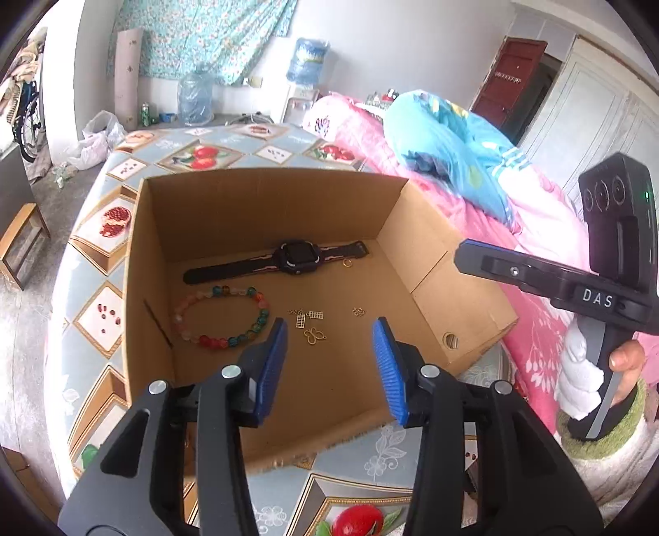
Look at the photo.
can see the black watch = yes
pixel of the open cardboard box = x=264, y=193
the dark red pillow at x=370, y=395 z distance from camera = not in view
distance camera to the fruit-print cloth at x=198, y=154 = 40 cm
